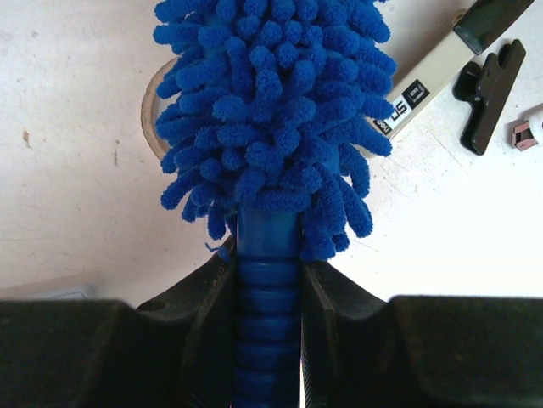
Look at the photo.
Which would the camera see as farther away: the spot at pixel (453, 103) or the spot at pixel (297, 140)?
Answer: spot at pixel (453, 103)
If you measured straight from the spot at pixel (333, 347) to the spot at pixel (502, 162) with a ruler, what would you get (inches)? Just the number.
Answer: 11.0
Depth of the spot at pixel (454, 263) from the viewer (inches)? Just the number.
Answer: 10.1
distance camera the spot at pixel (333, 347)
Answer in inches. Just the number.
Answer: 2.5
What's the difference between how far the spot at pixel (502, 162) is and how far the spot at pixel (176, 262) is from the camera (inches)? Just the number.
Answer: 1.8
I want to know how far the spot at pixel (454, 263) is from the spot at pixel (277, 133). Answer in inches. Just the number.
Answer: 8.6
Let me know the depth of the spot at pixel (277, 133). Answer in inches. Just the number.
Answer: 4.1
